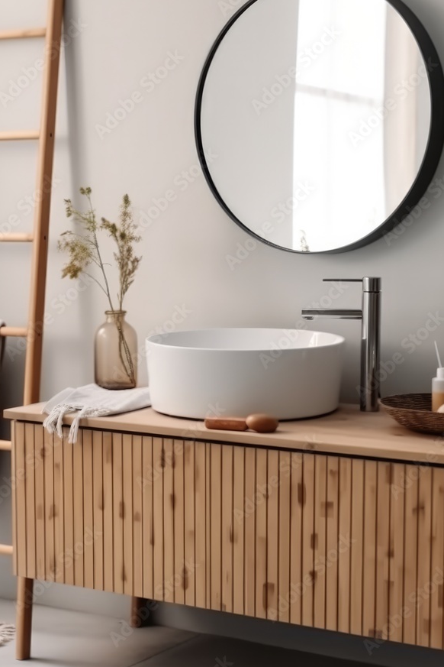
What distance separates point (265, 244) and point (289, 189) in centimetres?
15

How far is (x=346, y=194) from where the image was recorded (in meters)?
2.23

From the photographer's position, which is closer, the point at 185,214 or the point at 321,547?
the point at 321,547

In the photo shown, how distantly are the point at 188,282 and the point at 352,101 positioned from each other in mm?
646

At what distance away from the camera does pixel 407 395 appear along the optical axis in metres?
2.08

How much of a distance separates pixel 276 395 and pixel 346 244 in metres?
0.46

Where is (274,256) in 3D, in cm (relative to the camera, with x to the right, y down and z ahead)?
(13, -20, 238)

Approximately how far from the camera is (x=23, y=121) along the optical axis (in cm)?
267

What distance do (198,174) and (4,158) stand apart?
640mm

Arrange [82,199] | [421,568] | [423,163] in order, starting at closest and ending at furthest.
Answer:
[421,568] → [423,163] → [82,199]

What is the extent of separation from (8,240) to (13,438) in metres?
0.64

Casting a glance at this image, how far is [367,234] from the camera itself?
7.24ft

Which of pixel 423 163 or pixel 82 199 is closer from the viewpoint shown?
pixel 423 163

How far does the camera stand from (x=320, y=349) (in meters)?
2.03

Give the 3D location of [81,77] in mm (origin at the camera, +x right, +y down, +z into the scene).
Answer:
(-397, -721, 2602)

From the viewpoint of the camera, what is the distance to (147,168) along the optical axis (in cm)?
253

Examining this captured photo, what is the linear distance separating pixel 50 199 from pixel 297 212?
77 cm

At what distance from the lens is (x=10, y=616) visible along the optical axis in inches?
105

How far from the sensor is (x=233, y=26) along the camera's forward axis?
234cm

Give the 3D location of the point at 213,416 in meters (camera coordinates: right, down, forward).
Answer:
(-0.02, 0.18, 2.01)

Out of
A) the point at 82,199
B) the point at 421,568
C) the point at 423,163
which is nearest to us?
the point at 421,568

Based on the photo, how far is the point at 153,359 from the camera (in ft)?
6.85
